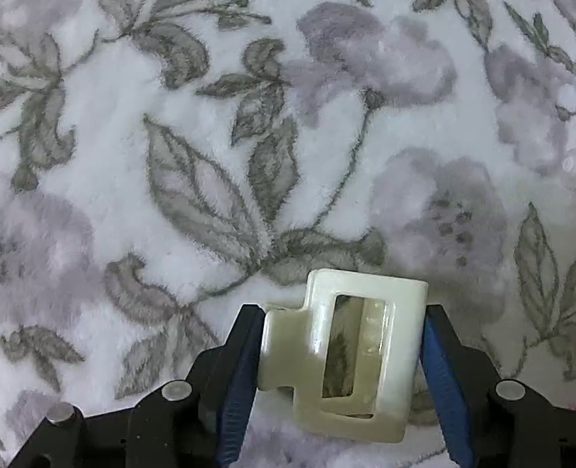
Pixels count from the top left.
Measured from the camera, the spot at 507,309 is 14.6 centimetres away.
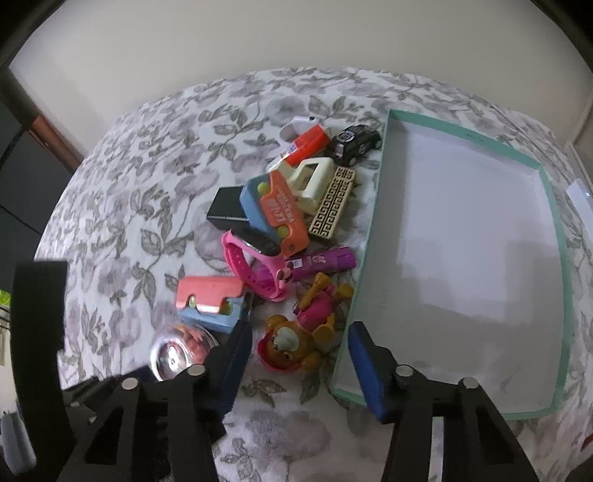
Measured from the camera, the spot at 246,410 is 15.0 centimetres away.
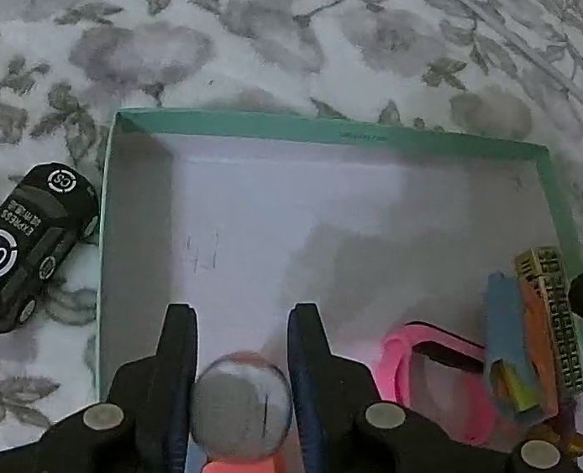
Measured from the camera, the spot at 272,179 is 23.4 centimetres away.
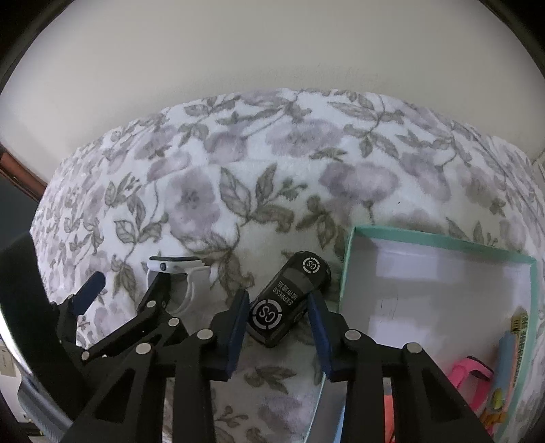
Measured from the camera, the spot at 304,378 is 12.6 centimetres away.
